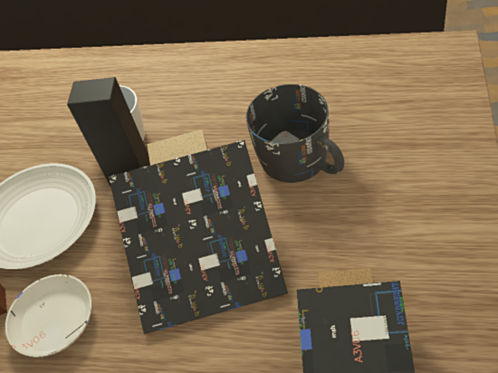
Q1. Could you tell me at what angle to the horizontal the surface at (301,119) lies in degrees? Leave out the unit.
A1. 83

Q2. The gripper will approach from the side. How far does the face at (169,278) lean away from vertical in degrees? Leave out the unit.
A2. 63

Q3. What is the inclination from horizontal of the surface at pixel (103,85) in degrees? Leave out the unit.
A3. 0

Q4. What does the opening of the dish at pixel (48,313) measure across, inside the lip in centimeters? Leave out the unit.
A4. 8

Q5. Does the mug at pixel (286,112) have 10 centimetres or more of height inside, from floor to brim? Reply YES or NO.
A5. NO

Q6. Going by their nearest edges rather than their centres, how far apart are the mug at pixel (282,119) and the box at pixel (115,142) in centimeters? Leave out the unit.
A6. 12

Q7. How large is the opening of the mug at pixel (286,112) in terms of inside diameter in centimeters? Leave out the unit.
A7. 8

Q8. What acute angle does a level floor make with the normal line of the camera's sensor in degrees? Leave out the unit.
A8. 51

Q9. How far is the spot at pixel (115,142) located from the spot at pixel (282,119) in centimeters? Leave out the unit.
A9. 18

